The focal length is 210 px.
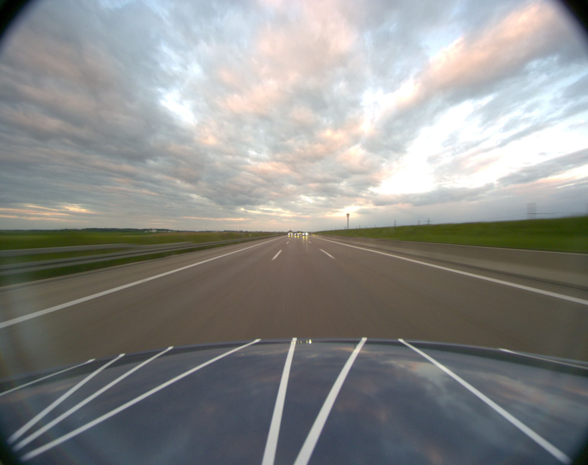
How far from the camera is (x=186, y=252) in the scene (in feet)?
56.0

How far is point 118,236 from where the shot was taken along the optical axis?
14.8 meters

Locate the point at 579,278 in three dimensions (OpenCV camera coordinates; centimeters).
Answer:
(700, 108, 508)

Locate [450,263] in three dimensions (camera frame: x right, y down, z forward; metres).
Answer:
(6.91, 1.26, 9.21)

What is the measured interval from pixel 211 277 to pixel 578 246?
11710mm

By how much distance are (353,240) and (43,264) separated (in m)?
24.5

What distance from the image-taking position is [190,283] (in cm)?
709

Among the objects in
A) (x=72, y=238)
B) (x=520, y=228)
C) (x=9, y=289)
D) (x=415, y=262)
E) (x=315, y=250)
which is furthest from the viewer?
(x=520, y=228)

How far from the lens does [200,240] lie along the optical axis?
2488 cm

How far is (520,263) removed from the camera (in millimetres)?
6498

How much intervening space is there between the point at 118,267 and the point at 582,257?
18.0 meters

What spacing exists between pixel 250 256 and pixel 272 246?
983 centimetres

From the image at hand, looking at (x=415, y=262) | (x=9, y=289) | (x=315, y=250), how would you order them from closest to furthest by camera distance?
(x=9, y=289)
(x=415, y=262)
(x=315, y=250)

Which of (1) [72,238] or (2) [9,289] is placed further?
(1) [72,238]

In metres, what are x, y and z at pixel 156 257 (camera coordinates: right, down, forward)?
(-9.14, 1.51, 13.61)

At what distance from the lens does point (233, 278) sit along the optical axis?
7.74 m

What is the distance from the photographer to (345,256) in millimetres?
13359

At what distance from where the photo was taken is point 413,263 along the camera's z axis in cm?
1028

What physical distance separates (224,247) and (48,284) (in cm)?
1729

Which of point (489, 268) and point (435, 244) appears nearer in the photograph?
point (489, 268)

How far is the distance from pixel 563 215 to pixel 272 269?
39379 mm

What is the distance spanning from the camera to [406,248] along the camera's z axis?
13.1 metres
